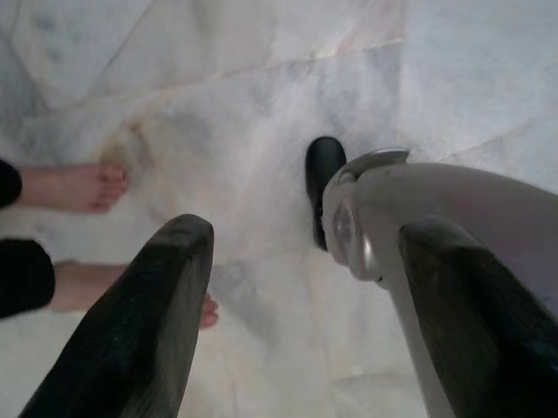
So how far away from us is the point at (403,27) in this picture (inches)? 21.8 in
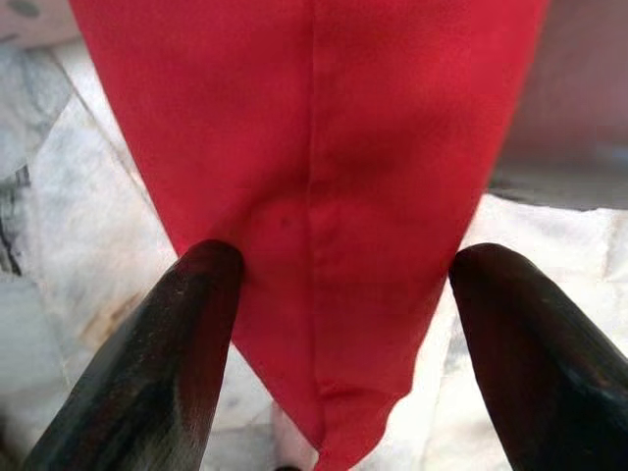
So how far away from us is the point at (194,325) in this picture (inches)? 2.5 in
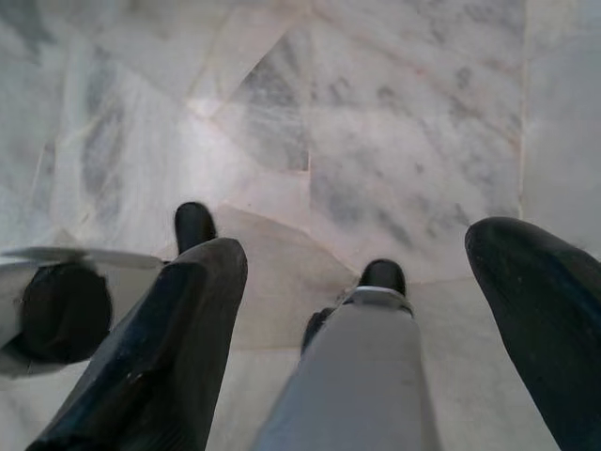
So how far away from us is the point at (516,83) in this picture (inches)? 22.1 in
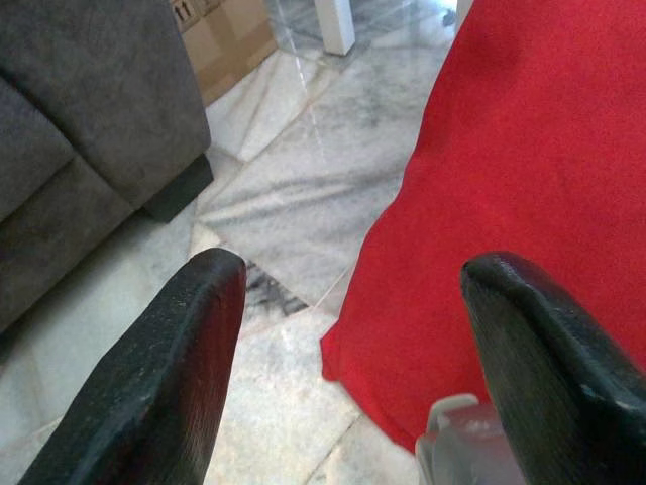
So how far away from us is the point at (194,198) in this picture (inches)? 29.1 in
